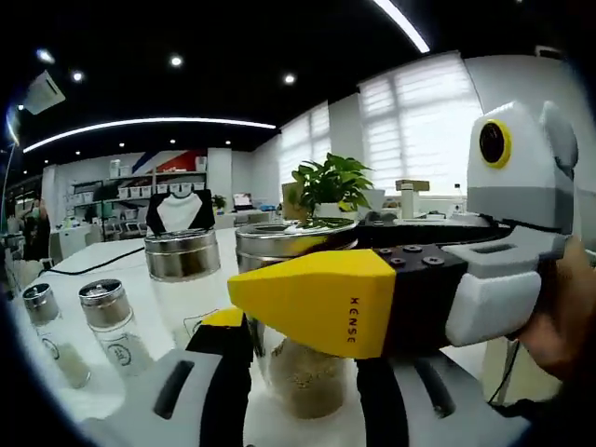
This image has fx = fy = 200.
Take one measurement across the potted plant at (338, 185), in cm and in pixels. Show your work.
Actual size ≈ 36.3 cm
Endpoints: (300, 184), (370, 187)
Apparent size = √((370 − 300)² + (187 − 184)²) = 70 px
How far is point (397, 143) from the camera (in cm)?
212.9
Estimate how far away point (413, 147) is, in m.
1.961
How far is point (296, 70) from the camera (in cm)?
239.0
